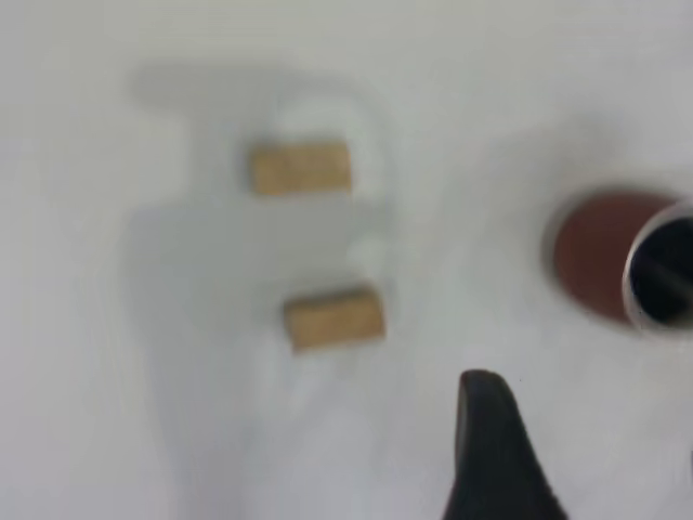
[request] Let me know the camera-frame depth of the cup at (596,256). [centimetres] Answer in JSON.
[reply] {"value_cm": 39.9}
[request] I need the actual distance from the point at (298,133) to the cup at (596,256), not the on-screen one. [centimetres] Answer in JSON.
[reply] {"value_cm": 19.6}
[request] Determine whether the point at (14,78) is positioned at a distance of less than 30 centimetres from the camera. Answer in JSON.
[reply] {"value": false}
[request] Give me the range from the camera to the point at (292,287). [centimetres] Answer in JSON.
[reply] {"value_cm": 43.5}
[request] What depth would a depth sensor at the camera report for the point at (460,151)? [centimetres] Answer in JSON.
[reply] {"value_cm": 43.3}
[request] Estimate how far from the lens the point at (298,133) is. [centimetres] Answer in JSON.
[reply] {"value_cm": 41.6}
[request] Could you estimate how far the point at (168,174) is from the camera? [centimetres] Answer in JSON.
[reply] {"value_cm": 41.1}
